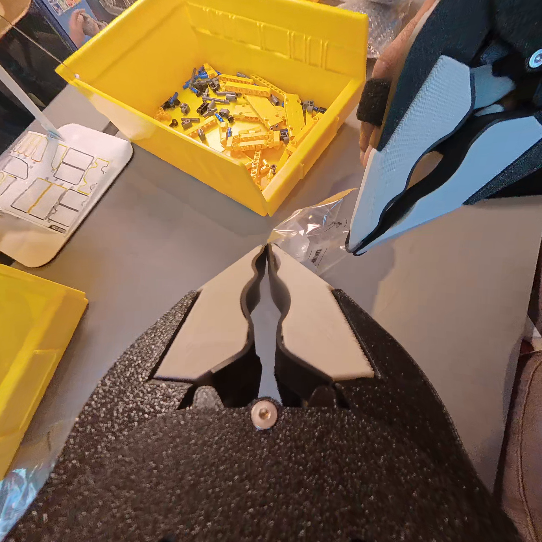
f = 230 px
<question>Measure pixel x=176, y=335 to pixel x=496, y=157, straight line. (in m)</question>
<answer>Roughly 0.167 m in a straight line.</answer>
<question>How far is pixel x=220, y=63 from where the picture was taken, in m?</question>
<answer>About 0.365 m.</answer>
<question>Depth reading at pixel x=30, y=206, in m?</question>
<answer>The camera is 0.317 m from pixel x=30, y=206.</answer>
<question>What's the distance to pixel x=176, y=335 from the camera position, in m?</question>
<answer>About 0.076 m.</answer>
<question>If you measured straight from pixel x=346, y=328 to pixel x=30, y=206 with a ruler, what would you get, in m?</question>
<answer>Straight line: 0.446 m.</answer>
<question>Camera-to-pixel x=272, y=188 range, in m?</question>
<answer>Estimated at 0.239 m.</answer>
<question>Which is further off, pixel x=293, y=307 or pixel x=496, y=157?</question>
<answer>Pixel x=496, y=157, by depth.</answer>
<question>So how far away from us is pixel x=346, y=328 in this picture, in m?</question>
<answer>Close to 0.079 m.</answer>
